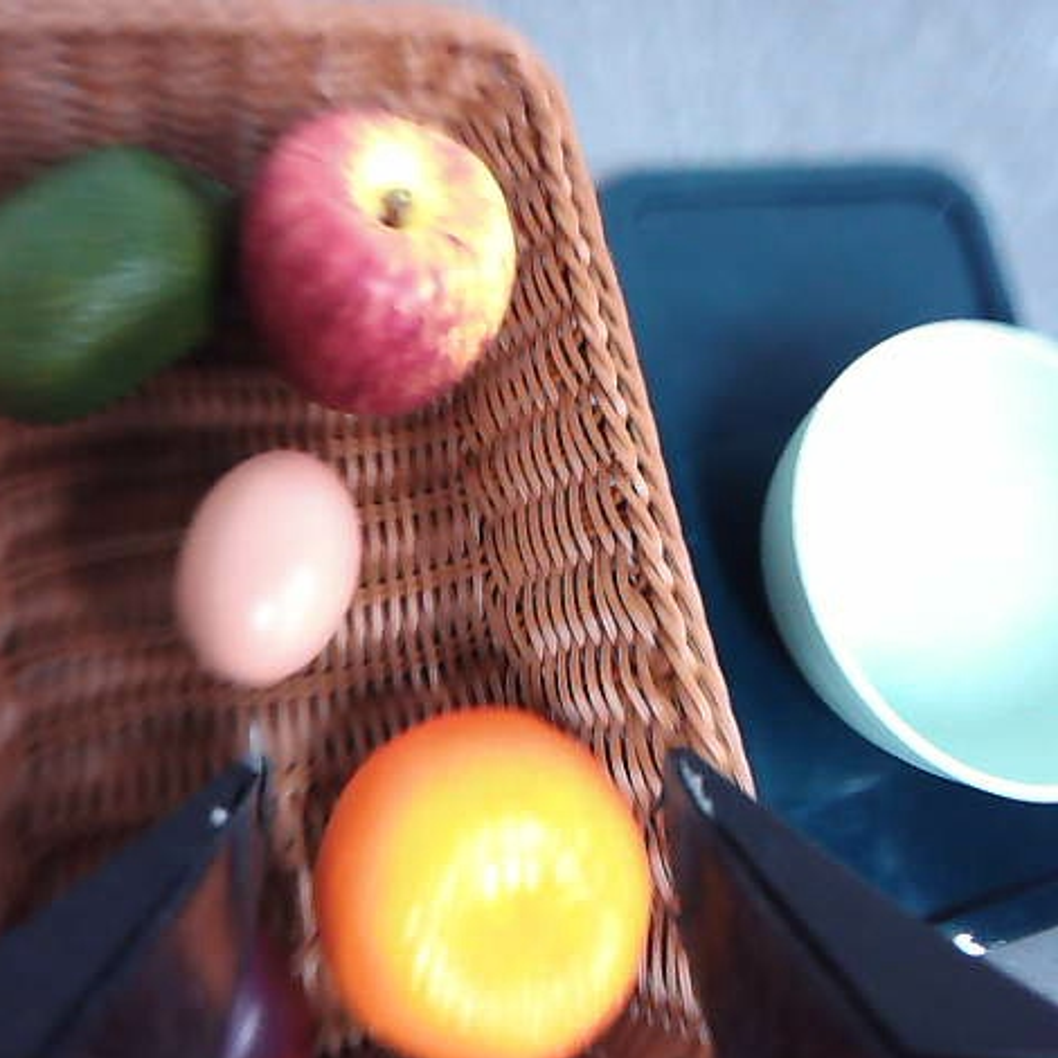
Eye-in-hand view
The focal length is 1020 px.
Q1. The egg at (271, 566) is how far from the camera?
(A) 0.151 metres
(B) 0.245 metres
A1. B

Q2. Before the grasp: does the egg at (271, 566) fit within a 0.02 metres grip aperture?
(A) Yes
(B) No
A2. B

